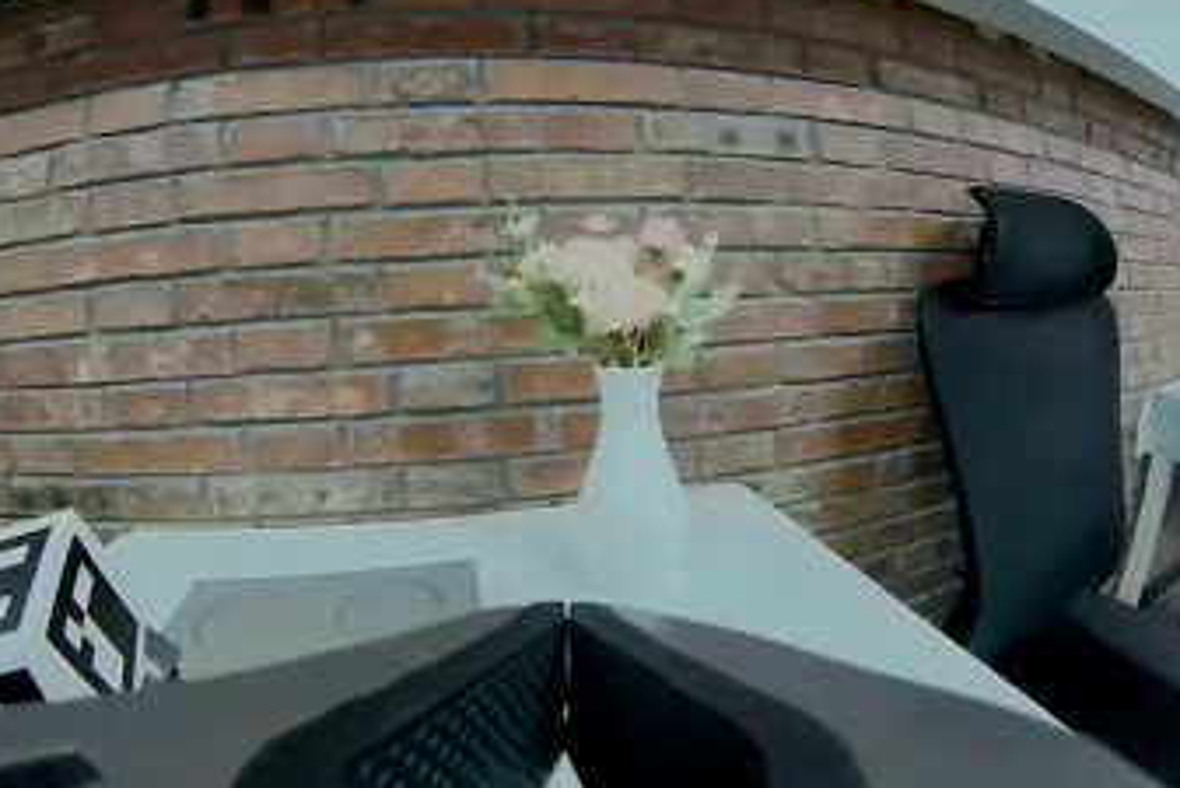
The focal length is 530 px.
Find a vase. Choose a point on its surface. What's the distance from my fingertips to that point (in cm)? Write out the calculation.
Where the fingertips would meet: at (545, 578), depth: about 10.7 cm
Vase: at (628, 502), depth: about 42.6 cm
Forward = object depth - fingertip depth = 42.6 - 10.7 = 31.9 cm
Right of the fingertips: about 4.9 cm
Down from the fingertips: about 9.1 cm
Total distance = sqrt(forward^2 + right^2 + down^2) = sqrt(31.9^2 + 4.9^2 + 9.1^2) = 33.5 cm
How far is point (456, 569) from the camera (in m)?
0.402
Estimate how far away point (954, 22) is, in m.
0.661
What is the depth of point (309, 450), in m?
0.554
